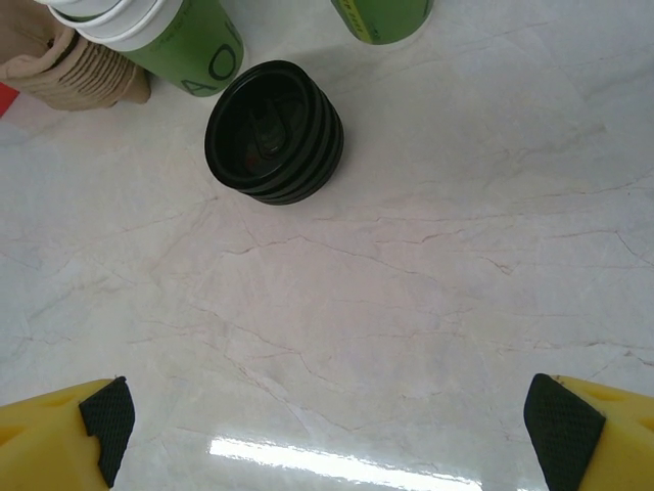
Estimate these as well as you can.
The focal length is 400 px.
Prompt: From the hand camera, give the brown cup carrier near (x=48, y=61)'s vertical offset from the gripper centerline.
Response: up 6.6 centimetres

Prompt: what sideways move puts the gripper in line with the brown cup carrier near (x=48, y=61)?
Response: left 19.3 centimetres

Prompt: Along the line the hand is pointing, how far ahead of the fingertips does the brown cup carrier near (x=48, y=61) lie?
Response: 23.6 centimetres

